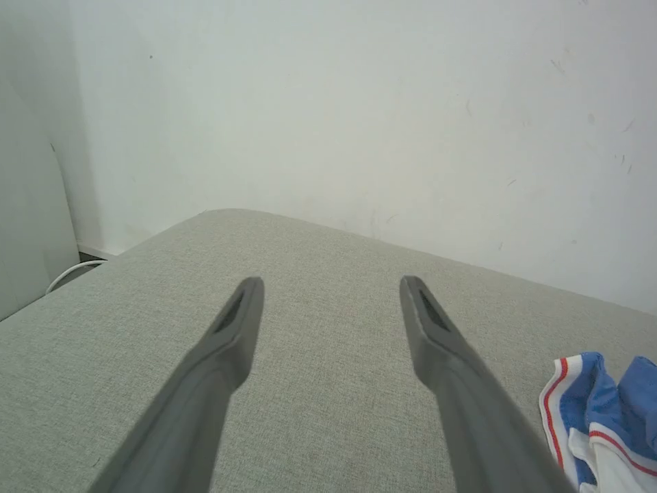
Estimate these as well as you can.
Who is nearer to the camera, the spot at x=267, y=66 or the spot at x=471, y=43?

The spot at x=471, y=43

In this photo, does the spot at x=540, y=218 lie less than 0.49 m from the point the shot was taken from?

No

Find the distance between the spot at x=426, y=90 and the camera. In metres, please.

About 0.606 m

